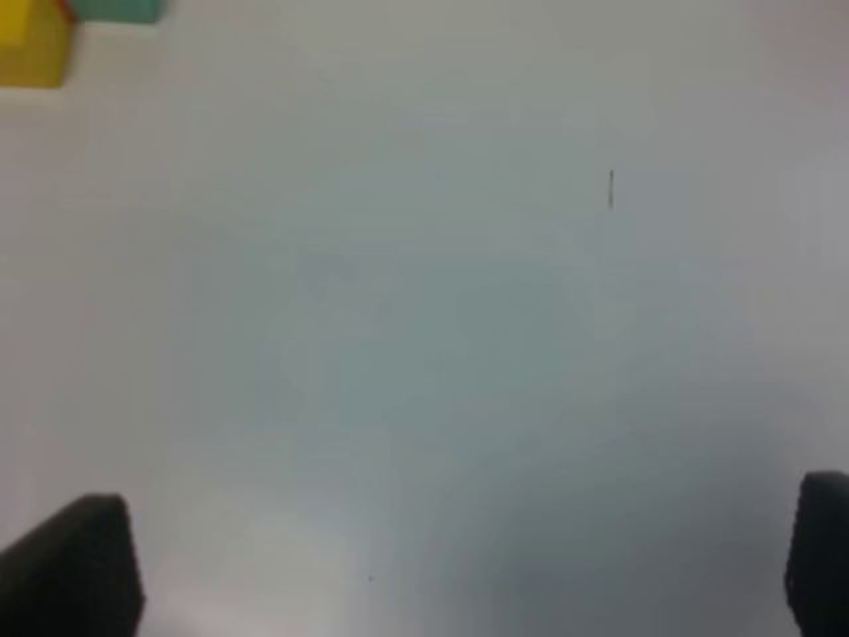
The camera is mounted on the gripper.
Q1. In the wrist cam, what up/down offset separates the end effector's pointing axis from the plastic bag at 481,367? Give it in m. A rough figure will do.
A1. I can't spot any plastic bag.

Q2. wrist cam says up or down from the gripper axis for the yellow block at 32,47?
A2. Up.

